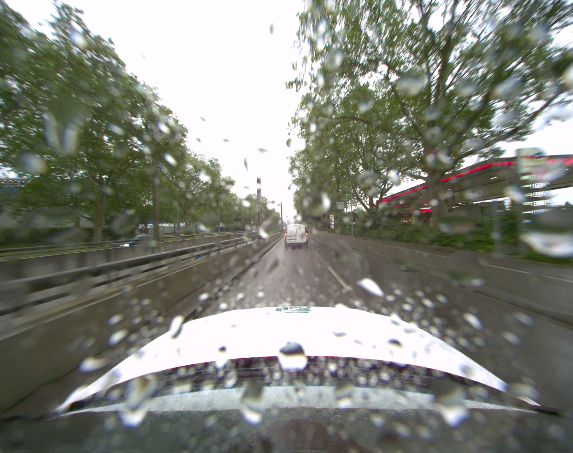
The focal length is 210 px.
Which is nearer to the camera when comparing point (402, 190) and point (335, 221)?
point (402, 190)

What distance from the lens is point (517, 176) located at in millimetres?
8779

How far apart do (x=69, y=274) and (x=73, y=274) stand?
199 mm

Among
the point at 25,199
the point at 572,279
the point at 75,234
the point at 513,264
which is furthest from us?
the point at 75,234

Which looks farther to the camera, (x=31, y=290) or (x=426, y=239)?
(x=426, y=239)

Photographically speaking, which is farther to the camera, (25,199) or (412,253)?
(25,199)

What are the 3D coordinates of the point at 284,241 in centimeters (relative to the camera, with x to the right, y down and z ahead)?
(-43, 115, 1507)

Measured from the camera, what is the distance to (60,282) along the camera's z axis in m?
9.21

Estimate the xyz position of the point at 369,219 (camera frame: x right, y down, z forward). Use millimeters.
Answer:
(9221, -681, 24885)

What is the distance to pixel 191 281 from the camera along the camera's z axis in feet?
15.6

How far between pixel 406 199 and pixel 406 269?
93.0 feet

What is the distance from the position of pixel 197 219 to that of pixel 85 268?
211 feet

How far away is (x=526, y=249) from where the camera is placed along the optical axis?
8568 mm

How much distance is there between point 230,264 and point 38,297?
7944mm

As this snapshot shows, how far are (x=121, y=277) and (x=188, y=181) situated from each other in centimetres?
3447

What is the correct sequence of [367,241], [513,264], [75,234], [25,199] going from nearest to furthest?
[513,264], [367,241], [25,199], [75,234]

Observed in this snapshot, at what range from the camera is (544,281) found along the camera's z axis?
16.3 feet

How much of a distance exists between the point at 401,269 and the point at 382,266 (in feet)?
2.38

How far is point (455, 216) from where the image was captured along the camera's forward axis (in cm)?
2752

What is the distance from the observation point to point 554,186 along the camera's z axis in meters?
24.8

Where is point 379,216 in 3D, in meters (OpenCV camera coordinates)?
(10.27, -0.97, 24.78)

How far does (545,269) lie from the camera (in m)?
5.88

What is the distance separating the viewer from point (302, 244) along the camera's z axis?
1511 cm
